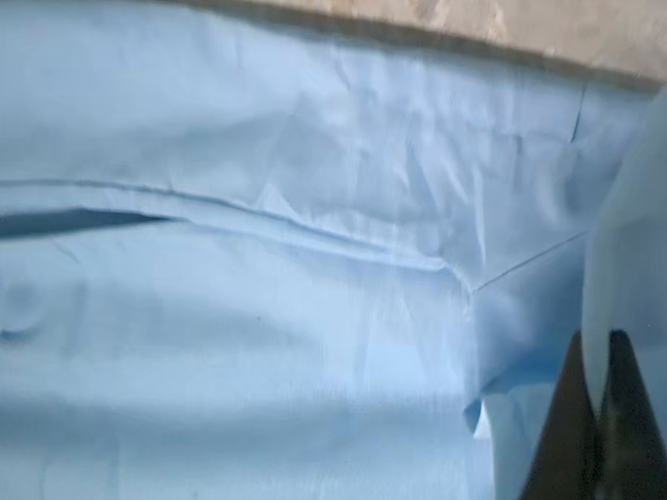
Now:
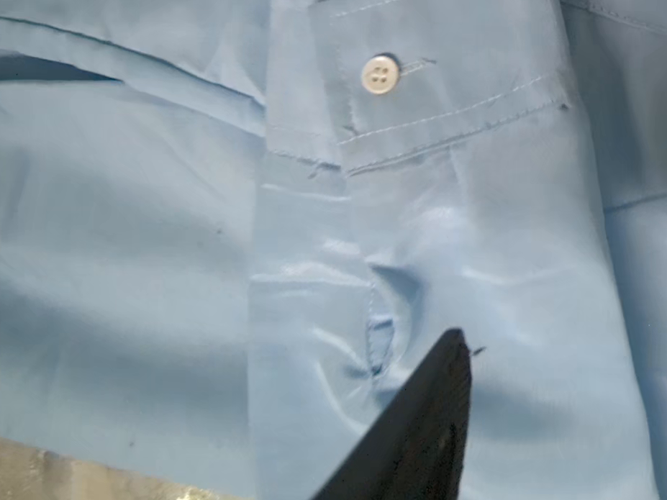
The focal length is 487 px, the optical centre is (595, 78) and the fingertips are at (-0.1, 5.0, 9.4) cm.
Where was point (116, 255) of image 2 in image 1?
[169, 353]
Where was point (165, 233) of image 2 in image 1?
[214, 326]
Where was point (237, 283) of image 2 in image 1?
[279, 354]
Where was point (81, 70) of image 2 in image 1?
[147, 215]
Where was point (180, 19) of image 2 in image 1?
[231, 169]
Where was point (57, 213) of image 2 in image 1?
[115, 328]
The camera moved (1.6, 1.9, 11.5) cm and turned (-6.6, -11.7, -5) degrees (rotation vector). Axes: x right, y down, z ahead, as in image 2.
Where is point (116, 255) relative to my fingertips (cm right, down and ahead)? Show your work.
In image 1: (169, 353)
Lens distortion: small
Without the rotation = (169, 353) rotated by (6.6, 11.7, 5) degrees = (319, 226)
Shift in x = 319 - 116 = 203 px
Pixels from centre = 319 - 595 = -276 px
Depth = (focal length * move right - pixels from centre * move ahead) / shift = (487 * 1.6 - (-276) * 11.5) / 203 = (779.2 - (-3174)) / 203 = 3953.2 / 203 = 19.5 cm
Right of the camera ~ -19.3 cm
Down from the camera ~ 6.7 cm
From the fingertips = (right, down, depth) - fingertips = (-19.3, 6.7, 19.5) - (-0.1, 5.0, 9.4) = (-19.2, 1.7, 10.1) cm
Is that point where the fingertips would close? no
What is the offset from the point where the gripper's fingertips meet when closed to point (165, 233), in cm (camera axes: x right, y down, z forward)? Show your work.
In image 1: (214, 326)
Lens distortion: small
Without the rotation = (214, 326) rotated by (6.6, 11.7, 5) degrees = (352, 210)
Shift in x = 352 - 165 = 187 px
Pixels from centre = 352 - 595 = -243 px
Depth = (focal length * move right - pixels from centre * move ahead) / shift = (487 * 1.6 - (-243) * 11.5) / 187 = (779.2 - (-2794.5)) / 187 = 3573.7 / 187 = 19.1 cm
Right of the camera ~ -17.0 cm
Down from the camera ~ 5.7 cm
From the fingertips = (right, down, depth) - fingertips = (-17.0, 5.7, 19.1) - (-0.1, 5.0, 9.4) = (-16.9, 0.7, 9.7) cm
Is that point where the fingertips would close? no
